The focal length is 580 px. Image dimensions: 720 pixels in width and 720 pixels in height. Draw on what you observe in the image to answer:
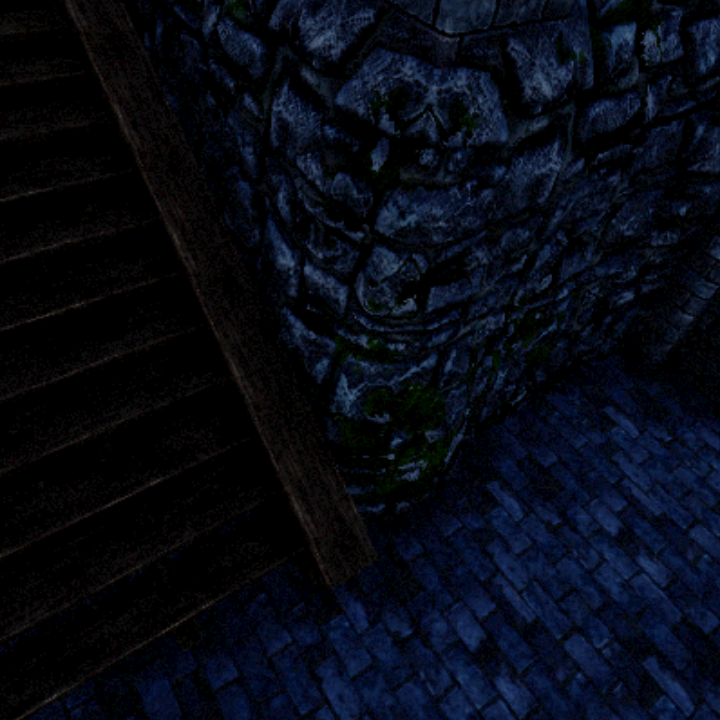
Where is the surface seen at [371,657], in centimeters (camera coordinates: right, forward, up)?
(6, 382, -189)

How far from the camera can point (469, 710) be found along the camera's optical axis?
3.72 m

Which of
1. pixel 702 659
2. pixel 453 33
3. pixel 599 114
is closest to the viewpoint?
pixel 453 33

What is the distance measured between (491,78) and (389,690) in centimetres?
353

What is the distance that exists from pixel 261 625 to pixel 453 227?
2804 millimetres

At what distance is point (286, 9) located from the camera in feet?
9.62

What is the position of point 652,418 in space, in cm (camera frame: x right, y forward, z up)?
(264, 546, -52)

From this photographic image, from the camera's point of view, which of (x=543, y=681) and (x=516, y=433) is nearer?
(x=543, y=681)

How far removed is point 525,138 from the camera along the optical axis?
9.41ft

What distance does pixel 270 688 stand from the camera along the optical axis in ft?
11.9

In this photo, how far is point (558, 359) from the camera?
5101 mm

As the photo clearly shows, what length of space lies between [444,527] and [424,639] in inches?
32.0

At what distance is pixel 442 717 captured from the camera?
3.68m

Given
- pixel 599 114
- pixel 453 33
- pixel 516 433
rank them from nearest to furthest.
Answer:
pixel 453 33 < pixel 599 114 < pixel 516 433

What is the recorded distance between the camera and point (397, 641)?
3910 mm

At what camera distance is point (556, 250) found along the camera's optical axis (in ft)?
12.6

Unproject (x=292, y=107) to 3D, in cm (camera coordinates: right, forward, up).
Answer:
(-37, 302, 136)

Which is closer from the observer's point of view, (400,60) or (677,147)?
(400,60)

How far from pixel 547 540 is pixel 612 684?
38.0 inches

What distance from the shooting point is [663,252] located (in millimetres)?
4876

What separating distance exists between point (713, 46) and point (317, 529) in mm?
3820

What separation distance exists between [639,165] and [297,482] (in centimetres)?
304

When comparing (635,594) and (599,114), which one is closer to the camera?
(599,114)
